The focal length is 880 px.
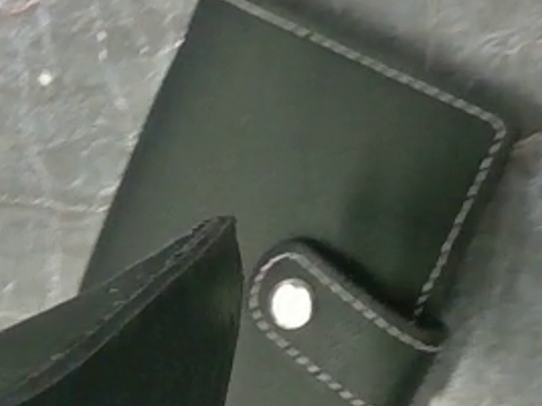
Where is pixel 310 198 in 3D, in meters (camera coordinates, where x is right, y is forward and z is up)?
(0.009, 0.181, 0.001)

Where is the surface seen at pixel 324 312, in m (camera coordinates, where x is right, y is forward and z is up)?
(0.011, 0.173, -0.021)

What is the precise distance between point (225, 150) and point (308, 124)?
0.021 metres

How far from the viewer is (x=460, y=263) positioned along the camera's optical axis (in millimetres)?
170

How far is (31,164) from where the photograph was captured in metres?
0.238

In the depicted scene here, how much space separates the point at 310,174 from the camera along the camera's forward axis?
18.1 centimetres

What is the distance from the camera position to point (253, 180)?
189 millimetres

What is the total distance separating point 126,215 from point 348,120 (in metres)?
0.060

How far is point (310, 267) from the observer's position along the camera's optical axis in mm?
173

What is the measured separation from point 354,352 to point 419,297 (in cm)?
1.6

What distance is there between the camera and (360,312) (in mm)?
169

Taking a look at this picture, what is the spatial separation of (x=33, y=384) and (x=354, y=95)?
4.04 inches

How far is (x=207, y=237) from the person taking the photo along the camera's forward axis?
0.448 feet

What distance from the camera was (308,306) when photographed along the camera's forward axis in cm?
17.4

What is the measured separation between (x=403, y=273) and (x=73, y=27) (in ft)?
0.358

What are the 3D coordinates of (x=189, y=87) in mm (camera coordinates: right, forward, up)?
(-17, 197, 25)

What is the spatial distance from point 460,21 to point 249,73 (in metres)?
0.046

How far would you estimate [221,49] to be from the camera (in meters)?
0.191
